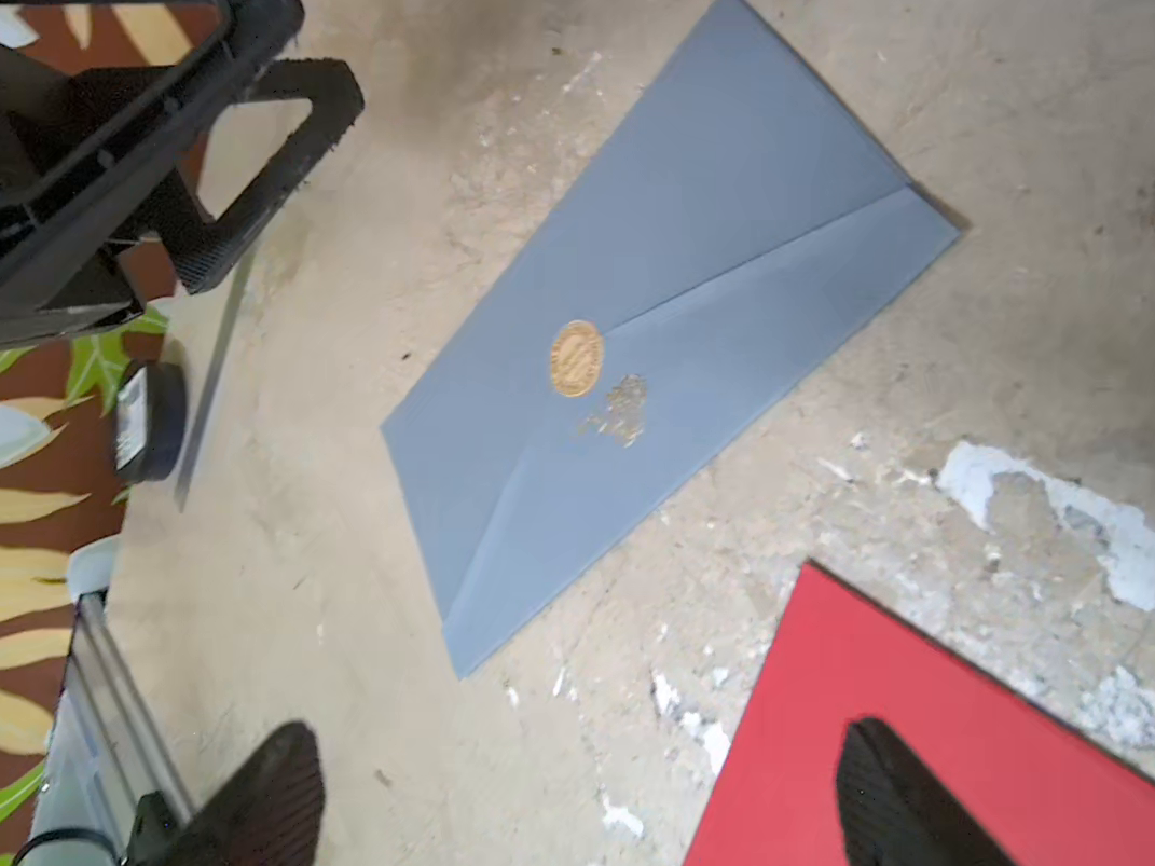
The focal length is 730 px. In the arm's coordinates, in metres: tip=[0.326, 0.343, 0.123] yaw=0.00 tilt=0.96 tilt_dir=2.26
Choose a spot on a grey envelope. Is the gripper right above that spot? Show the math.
Grey envelope: at (740, 230)
Going straight down, the gripper lands at: (886, 657)
Gap right in the picture ≈ -0.031 m
Gap up in the picture ≈ 0.108 m
Picture right, in the arm's axes = (cos(yaw), sin(yaw)) = (cos(0.00), sin(0.00)) = (1.000, 0.000)
Picture up, in the arm's axes = (-sin(yaw), cos(yaw)) = (0.000, 1.000)
Move = gap right · picture right + gap up · picture up = -0.031 · (1.000, 0.000) + 0.108 · (0.000, 1.000) = (-0.031, 0.108) m
Goal = tip + move = (0.326, 0.343) + (-0.031, 0.108) = (0.295, 0.451) m
Length of the move = √((-0.031)² + 0.108²) = 0.112 m
Lined up (within 0.02 m)? 0.112 ≥ 0.02, so no
